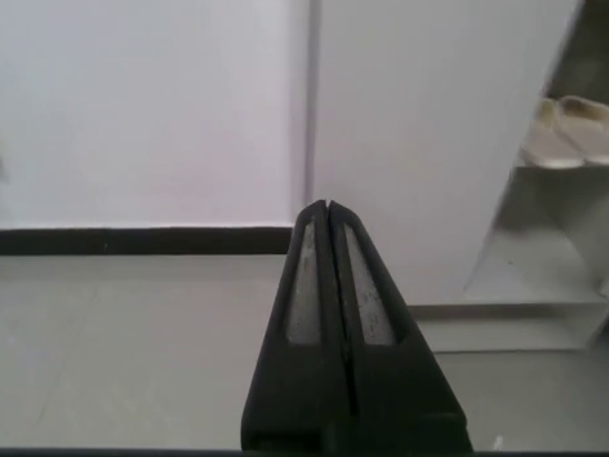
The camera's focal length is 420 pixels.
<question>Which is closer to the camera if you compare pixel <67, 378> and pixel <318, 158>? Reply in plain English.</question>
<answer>Pixel <318, 158> is closest.</answer>
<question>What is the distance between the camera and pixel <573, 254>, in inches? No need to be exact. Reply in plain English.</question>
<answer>About 26 inches from the camera.</answer>
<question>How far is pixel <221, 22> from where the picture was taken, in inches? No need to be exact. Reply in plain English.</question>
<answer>I'd estimate 22 inches.</answer>
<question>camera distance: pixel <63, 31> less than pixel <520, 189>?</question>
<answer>Yes.</answer>
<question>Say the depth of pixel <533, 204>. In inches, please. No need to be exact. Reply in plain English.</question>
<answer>Around 29 inches.</answer>
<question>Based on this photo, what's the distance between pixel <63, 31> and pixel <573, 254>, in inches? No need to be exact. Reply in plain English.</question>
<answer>Close to 32 inches.</answer>
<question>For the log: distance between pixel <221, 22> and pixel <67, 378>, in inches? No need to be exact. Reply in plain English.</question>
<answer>Roughly 22 inches in a straight line.</answer>
